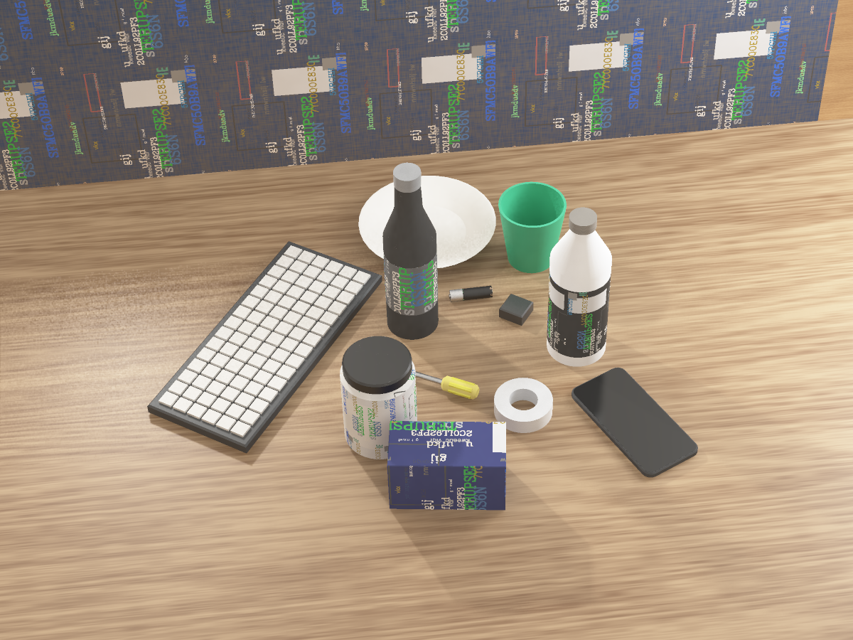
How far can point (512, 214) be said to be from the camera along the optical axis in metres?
2.177

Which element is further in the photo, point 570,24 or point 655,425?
point 570,24

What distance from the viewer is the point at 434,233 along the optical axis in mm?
2021

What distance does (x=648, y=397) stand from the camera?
6.643 ft

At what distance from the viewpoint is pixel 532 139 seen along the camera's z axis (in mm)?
2545

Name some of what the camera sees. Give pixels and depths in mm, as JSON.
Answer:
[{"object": "cup", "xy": [531, 224], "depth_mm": 2197}, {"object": "bottle", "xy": [410, 259], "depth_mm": 2013}]

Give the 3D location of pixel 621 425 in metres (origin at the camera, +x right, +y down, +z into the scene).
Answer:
(0.214, 0.116, 1.997)

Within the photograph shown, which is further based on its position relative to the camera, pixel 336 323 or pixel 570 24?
pixel 570 24

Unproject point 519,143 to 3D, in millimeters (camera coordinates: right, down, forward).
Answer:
(130, -247, 2548)

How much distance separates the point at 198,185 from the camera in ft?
7.550

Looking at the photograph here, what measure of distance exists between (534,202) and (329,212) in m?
0.263

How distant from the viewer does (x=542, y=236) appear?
2124mm

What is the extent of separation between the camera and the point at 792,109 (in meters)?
2.556

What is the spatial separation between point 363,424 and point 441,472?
10.8 centimetres

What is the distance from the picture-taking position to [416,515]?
192.6cm

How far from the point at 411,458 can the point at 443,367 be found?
210 mm

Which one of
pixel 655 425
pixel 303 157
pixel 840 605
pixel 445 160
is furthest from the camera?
pixel 303 157

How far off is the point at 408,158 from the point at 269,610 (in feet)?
2.323
